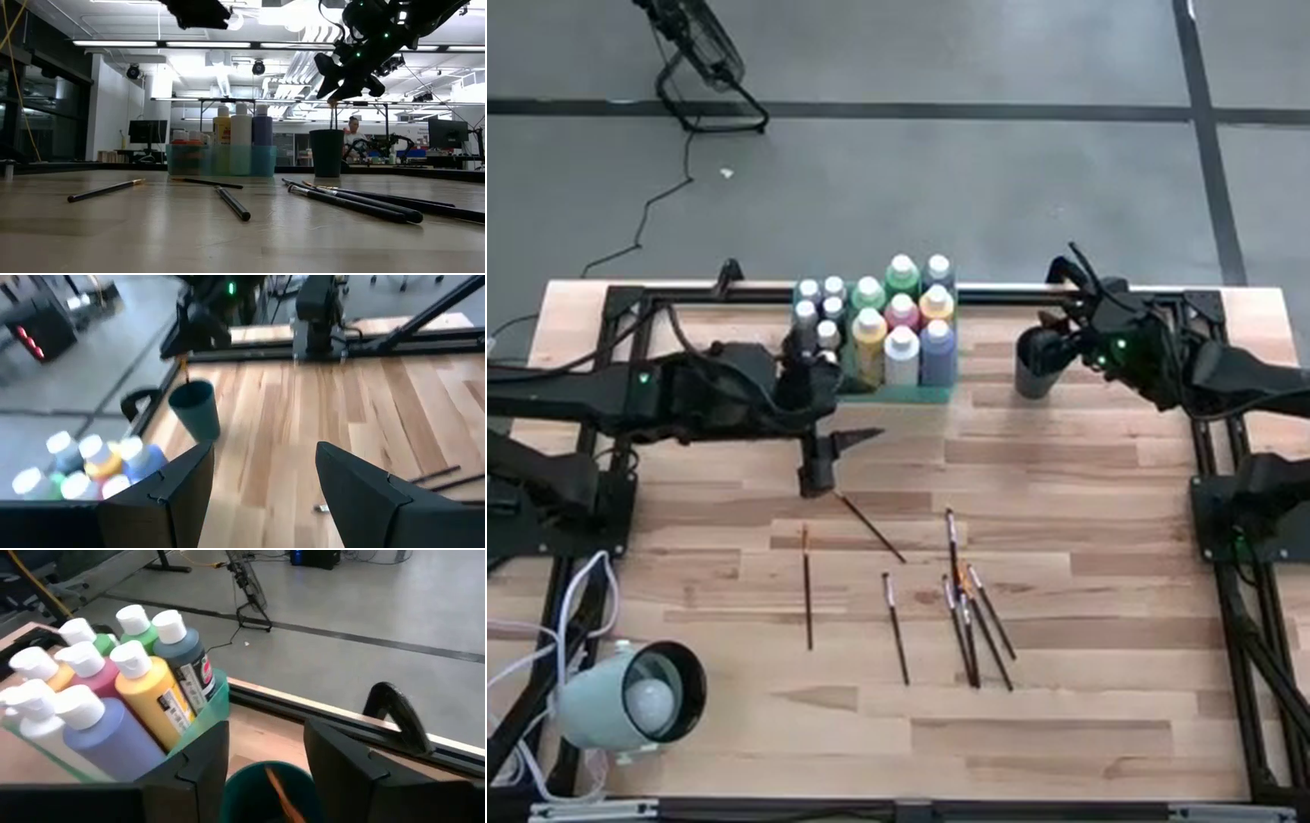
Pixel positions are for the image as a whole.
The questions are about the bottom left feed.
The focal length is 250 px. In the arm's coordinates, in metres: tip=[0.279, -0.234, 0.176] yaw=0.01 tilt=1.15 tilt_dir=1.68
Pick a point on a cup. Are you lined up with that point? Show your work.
Cup: pixel (261, 793)
Where the gripper would land if it went straight down: (291, 815)
Error right in the picture ≈ -0.023 m
Error up in the picture ≈ 0.017 m
Picture right, in the arm's axes = (cos(yaw), sin(yaw)) = (cos(0.01), sin(0.01)) = (1.000, 0.010)
Picture up, in the arm's axes = (-sin(yaw), cos(yaw)) = (-0.010, 1.000)
Move = error right · picture right + error up · picture up = -0.023 · (1.000, 0.010) + 0.017 · (-0.010, 1.000) = (-0.023, 0.017) m
Target = tip + move = (0.279, -0.234) + (-0.023, 0.017) = (0.256, -0.217) m
Length of the move = √((-0.023)² + 0.017²) = 0.029 m
Lined up (within 0.02 m)? 0.029 ≥ 0.02, so no
